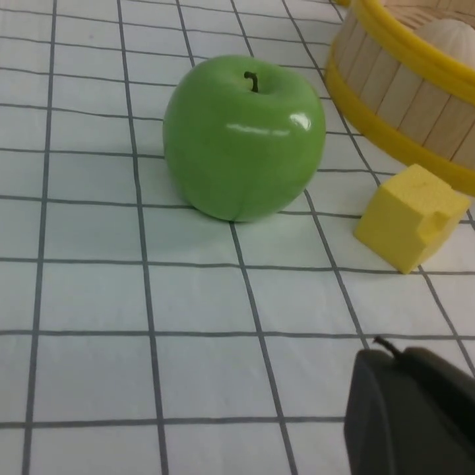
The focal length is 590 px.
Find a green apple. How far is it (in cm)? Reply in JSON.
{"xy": [244, 119], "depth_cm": 26.0}
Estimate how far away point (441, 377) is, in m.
0.10
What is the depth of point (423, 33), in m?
0.37
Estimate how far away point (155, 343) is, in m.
0.25
